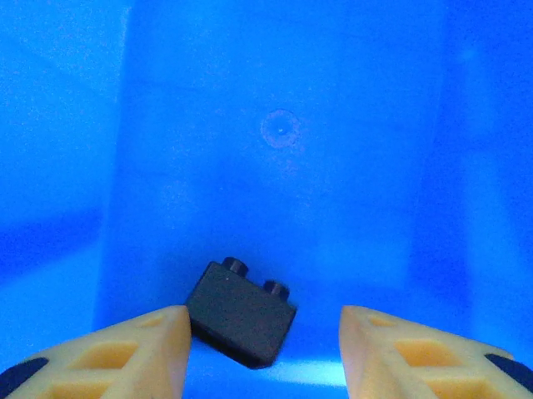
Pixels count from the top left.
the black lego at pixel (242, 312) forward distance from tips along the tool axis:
10 millimeters
